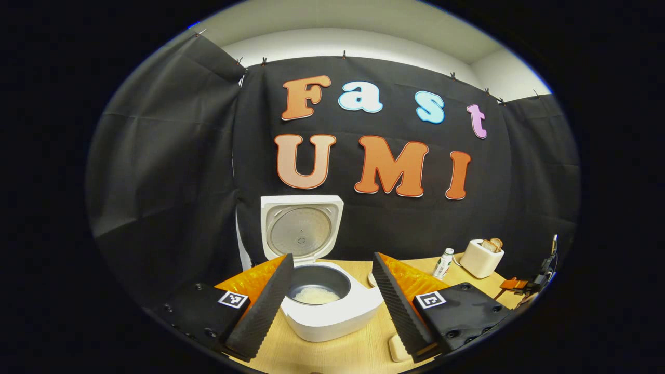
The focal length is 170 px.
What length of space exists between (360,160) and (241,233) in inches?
33.28

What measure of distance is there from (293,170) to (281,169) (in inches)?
2.37

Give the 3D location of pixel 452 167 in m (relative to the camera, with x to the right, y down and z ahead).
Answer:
(0.613, -0.130, 0.693)

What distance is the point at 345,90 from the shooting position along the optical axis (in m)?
0.702

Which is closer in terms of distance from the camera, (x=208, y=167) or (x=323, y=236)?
(x=323, y=236)

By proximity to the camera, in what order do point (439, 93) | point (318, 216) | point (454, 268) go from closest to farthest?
point (318, 216), point (454, 268), point (439, 93)

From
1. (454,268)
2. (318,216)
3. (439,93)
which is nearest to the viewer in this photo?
(318,216)

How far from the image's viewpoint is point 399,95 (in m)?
0.674

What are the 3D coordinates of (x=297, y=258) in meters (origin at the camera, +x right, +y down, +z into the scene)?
(-0.098, 0.218, 0.417)

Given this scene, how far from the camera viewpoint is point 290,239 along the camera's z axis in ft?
1.291

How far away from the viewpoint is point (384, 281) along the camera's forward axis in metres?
0.105

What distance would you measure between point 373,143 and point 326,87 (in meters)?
0.426

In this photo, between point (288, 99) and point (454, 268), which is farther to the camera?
point (288, 99)

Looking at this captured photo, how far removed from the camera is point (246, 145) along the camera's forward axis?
78.9 centimetres

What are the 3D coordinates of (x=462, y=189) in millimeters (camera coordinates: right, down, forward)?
(691, 1, 698)

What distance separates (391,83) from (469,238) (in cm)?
112.4

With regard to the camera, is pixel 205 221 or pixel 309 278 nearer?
pixel 309 278

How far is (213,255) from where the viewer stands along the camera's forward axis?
63.8 cm

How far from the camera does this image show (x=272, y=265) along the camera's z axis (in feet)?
0.390

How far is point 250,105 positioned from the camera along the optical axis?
2.466 ft

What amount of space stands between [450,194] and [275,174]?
3.027 ft

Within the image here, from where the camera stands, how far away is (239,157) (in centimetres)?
79.9

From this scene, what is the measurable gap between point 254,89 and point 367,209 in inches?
39.59
